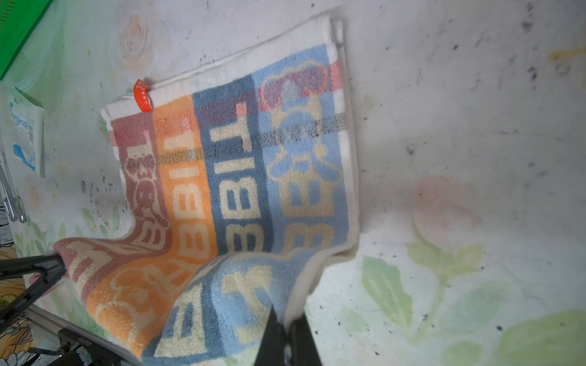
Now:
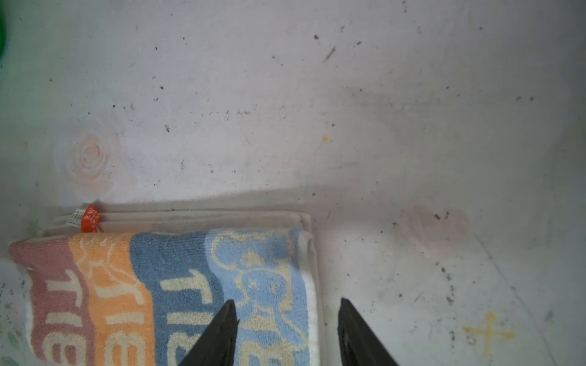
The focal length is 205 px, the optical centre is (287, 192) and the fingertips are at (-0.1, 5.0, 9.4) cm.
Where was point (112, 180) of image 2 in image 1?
[153, 51]
